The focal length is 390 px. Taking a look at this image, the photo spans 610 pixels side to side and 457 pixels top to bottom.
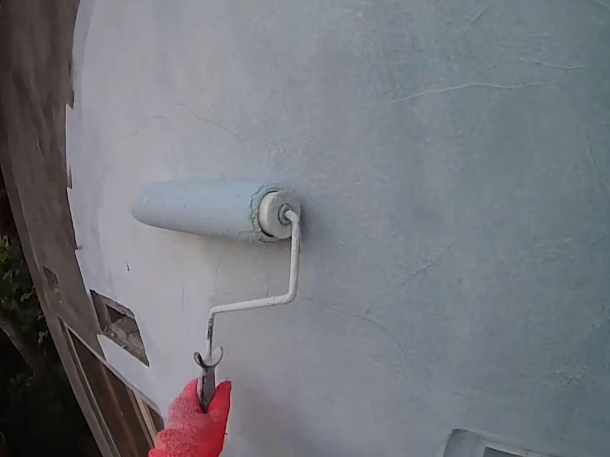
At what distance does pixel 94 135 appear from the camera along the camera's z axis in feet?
1.896

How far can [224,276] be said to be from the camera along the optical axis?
1.433ft

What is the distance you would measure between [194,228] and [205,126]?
109 millimetres

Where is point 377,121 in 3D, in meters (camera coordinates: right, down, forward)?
(0.054, -0.073, 0.263)

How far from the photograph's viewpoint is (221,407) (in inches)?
15.19

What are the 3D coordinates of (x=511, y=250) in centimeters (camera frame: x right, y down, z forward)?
(13.5, 1.2, 22.4)

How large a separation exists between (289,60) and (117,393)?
62.87 inches

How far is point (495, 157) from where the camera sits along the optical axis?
21.7 centimetres

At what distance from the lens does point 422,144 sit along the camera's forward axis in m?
0.246

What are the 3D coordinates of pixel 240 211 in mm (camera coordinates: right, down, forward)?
(-52, -14, 309)

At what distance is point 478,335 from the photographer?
252mm

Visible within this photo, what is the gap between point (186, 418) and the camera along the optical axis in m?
0.362

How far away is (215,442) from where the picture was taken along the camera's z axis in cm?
36.4

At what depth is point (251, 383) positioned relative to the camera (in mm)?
455
